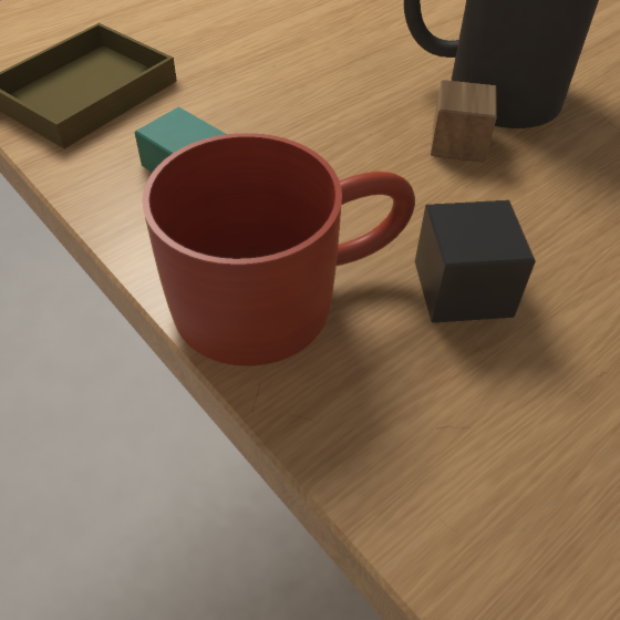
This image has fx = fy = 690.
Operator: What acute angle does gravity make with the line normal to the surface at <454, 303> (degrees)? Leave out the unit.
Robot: 90
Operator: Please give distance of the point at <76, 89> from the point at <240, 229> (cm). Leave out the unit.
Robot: 18
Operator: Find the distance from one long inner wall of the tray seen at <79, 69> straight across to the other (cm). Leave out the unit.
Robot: 6
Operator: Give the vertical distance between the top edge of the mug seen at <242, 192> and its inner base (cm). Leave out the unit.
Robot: 6
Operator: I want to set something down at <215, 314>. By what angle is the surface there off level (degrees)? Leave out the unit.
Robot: 88
